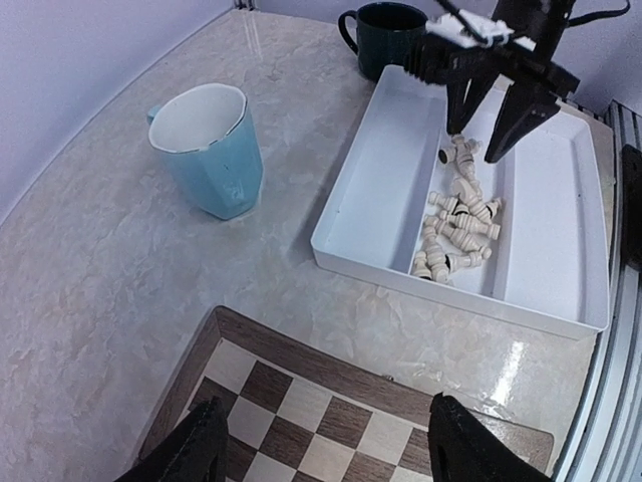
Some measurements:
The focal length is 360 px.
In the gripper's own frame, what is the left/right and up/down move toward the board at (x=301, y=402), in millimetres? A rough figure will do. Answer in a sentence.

Go 15 mm to the left and 116 mm down.

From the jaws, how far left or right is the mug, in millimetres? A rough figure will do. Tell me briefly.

Should be 81 mm to the left.

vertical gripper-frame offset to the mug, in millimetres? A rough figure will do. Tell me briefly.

Should be 39 mm up.

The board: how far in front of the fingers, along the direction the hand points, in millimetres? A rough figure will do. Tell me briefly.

About 96 mm, forward only.

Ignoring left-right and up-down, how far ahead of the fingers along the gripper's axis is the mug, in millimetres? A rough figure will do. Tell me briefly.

Looks like 185 mm.

